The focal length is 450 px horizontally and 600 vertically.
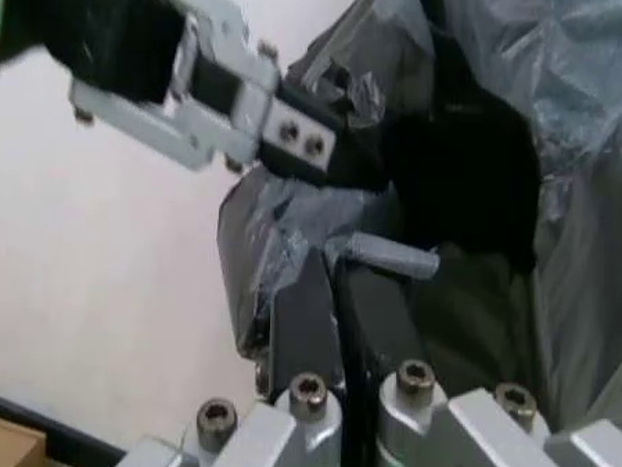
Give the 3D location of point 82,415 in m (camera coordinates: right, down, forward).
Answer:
(-0.315, 0.187, 0.586)

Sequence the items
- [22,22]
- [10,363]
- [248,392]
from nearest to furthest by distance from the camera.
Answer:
[22,22] < [248,392] < [10,363]

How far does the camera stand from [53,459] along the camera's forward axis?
2.107 feet

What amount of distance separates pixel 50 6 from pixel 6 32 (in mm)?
14

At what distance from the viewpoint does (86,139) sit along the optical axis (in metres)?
0.511

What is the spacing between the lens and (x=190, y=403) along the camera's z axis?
522 millimetres

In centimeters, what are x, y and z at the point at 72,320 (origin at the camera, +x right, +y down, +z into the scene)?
(-31.3, 8.5, 56.2)

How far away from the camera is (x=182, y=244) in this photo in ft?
1.609

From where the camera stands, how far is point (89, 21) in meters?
0.133

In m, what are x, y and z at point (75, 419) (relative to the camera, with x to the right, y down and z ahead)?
(-0.331, 0.195, 0.596)

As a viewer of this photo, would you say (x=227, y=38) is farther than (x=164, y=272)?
No

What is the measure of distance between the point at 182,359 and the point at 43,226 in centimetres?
22.9

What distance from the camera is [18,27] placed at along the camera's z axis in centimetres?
13.2

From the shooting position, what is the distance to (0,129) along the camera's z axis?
552mm

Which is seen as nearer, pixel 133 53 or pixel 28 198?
pixel 133 53

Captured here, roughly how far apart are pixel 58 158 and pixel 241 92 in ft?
1.552

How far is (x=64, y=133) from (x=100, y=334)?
190 millimetres

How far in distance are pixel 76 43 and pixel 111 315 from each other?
45.8 cm

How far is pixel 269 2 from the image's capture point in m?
0.422

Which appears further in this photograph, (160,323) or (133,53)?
(160,323)

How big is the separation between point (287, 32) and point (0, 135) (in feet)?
1.319

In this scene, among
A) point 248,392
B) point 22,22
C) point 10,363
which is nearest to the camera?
point 22,22

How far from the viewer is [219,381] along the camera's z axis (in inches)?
19.72
